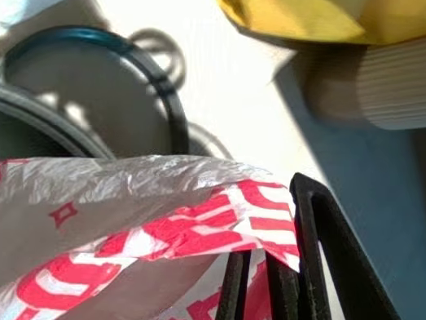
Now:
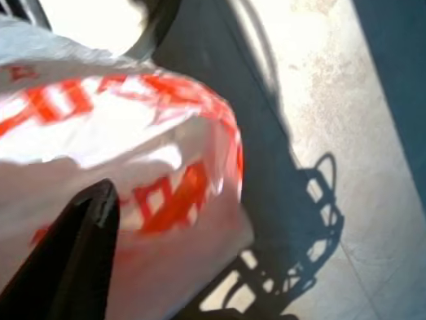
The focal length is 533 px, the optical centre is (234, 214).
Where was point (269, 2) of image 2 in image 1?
[249, 165]
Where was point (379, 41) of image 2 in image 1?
[340, 184]
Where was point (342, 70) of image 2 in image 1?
hidden
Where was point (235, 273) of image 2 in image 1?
out of view
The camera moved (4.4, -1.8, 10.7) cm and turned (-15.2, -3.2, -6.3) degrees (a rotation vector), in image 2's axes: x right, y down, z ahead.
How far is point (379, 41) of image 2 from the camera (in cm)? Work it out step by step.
In image 1: (340, 184)
Lens distortion: small
Corrected for the turn = (340, 184) rotated by (15.2, 3.2, 6.3) degrees = (388, 50)
Disparity in x = 388 - 379 = 9 px, too small to triangulate
Depth by eye ~ 76.5 cm
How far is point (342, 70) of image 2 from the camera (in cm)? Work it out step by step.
In image 1: hidden, so can't triangulate
Depth by eye ~ 74.2 cm
